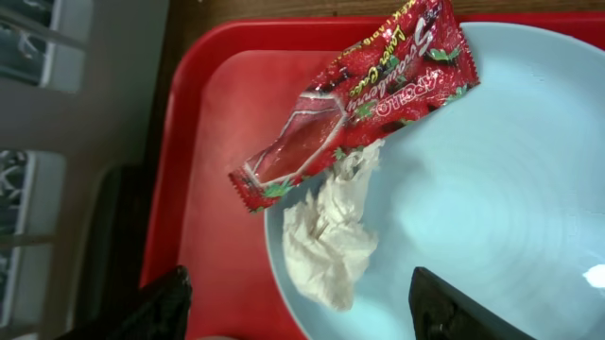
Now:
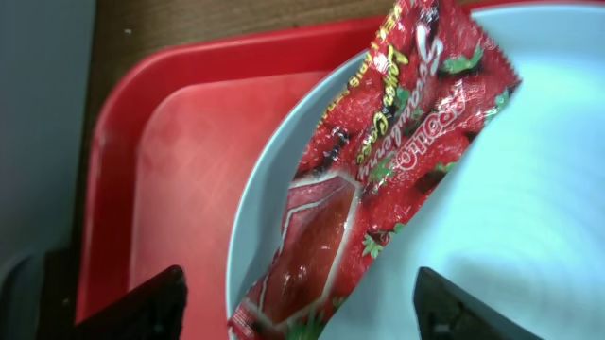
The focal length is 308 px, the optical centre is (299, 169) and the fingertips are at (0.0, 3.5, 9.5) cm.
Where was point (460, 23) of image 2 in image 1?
[450, 26]
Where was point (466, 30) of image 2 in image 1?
[453, 32]
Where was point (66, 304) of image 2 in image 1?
[136, 210]
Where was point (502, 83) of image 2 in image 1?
[465, 79]
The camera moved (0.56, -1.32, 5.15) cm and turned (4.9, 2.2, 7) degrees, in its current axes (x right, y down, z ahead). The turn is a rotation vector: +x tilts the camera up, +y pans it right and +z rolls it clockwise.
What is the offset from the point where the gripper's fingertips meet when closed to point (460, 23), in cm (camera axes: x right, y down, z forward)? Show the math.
Match in image 1: (450, 26)
Lens distortion: small
Corrected for the turn = (450, 26) rotated by (-4.9, -2.2, -7) degrees = (415, 43)
Disparity in x = 415 - 460 = -45 px
Pixels from centre = 415 - 299 = 116 px
Depth = (focal length · move right - pixels from centre · move ahead) / disparity = (308 · 0.56 - 116 · 5.15) / (-45) = (172.48 - 597.4) / (-45) = -424.92 / (-45) = 9.4 cm
Right of the camera = (x - centre x) · depth / focal length = (460 - 299) · 9.4 / 308 = 4.9 cm
Down from the camera = (y - centre y) · depth / focal length = (23 - 169) · 9.4 / 308 = -4.5 cm
From the fingertips = (right, down, depth) - fingertips = (4.9, -4.5, 9.4) - (0.0, 3.5, 9.5) = (4.9, -8.0, -0.1) cm
Is that point where the fingertips would close? no
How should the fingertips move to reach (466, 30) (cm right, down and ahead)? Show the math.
Match in image 1: (453, 32)
Lens distortion: small
Corrected for the turn = (453, 32) rotated by (-4.9, -2.2, -7) degrees = (418, 49)
Disparity in x = 418 - 466 = -48 px
Pixels from centre = 418 - 299 = 119 px
Depth = (focal length · move right - pixels from centre · move ahead) / disparity = (308 · 0.56 - 119 · 5.15) / (-48) = (172.48 - 612.85) / (-48) = -440.37 / (-48) = 9.2 cm
Right of the camera = (x - centre x) · depth / focal length = (466 - 299) · 9.2 / 308 = 5.0 cm
Down from the camera = (y - centre y) · depth / focal length = (30 - 169) · 9.2 / 308 = -4.2 cm
From the fingertips = (right, down, depth) - fingertips = (5.0, -4.2, 9.2) - (0.0, 3.5, 9.5) = (5.0, -7.7, -0.3) cm
Is that point where the fingertips would close? no
